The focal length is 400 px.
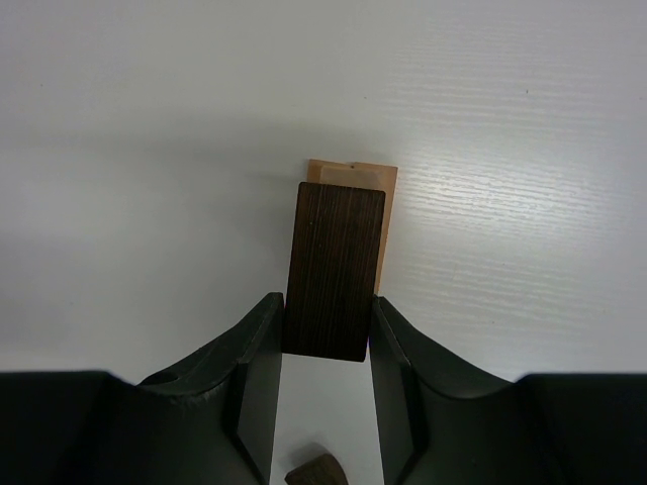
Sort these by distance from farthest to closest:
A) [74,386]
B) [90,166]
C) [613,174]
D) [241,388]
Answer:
[90,166], [613,174], [241,388], [74,386]

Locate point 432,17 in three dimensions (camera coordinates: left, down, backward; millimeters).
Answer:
(-56, -127, -218)

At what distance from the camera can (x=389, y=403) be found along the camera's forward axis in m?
0.093

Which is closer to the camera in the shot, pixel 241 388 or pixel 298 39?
pixel 241 388

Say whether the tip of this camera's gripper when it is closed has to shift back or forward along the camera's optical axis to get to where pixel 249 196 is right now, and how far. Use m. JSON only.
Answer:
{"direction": "forward", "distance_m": 0.095}

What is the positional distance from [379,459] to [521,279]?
0.148 meters

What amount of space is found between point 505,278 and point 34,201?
12.00 inches

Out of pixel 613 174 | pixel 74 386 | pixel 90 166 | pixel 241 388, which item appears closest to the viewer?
pixel 74 386

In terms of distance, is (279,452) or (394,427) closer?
(394,427)

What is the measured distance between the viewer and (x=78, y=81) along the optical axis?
0.245m

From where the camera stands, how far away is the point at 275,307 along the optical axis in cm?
12.4

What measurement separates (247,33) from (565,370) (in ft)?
0.905

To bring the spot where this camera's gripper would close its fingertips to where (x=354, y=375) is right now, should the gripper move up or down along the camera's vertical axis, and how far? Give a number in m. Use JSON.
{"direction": "down", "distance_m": 0.060}

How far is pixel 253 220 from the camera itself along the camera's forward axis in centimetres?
24.6

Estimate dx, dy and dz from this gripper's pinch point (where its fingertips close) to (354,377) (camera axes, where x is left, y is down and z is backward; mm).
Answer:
(-18, 61, -105)

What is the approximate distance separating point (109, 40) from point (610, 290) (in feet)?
1.094

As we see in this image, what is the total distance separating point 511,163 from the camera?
224mm

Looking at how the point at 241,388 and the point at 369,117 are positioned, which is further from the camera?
the point at 369,117

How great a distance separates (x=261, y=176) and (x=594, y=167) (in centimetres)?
19.1

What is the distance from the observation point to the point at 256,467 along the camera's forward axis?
0.089m

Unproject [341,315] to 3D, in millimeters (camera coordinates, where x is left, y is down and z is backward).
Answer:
(-3, 23, -136)

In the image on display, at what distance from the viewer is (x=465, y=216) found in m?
0.232

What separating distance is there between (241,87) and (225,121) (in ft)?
0.072

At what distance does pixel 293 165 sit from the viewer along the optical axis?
23.8 centimetres

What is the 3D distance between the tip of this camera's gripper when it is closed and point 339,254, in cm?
2.5

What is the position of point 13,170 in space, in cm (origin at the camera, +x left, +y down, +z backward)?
(20.9, -5.1, -25.9)

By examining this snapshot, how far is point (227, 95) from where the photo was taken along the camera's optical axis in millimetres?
236
